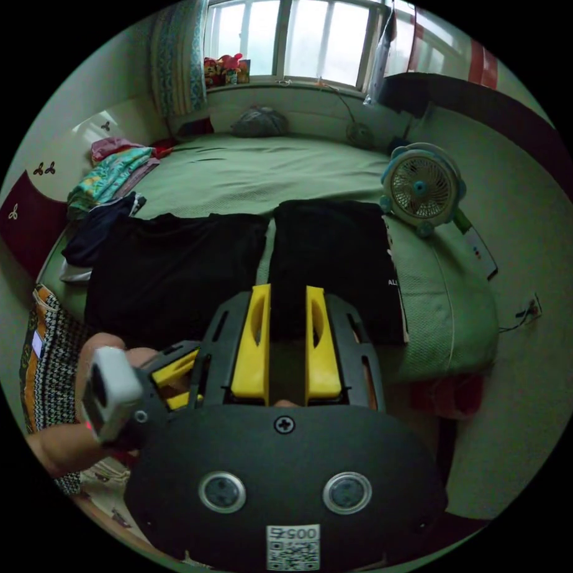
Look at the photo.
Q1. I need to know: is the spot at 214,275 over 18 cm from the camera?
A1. Yep

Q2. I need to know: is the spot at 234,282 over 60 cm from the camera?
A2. Nope

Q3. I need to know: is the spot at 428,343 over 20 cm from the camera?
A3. Yep

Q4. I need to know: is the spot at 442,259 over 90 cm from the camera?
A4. Nope

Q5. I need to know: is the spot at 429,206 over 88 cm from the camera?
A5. Nope

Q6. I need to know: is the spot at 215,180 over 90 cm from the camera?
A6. Nope

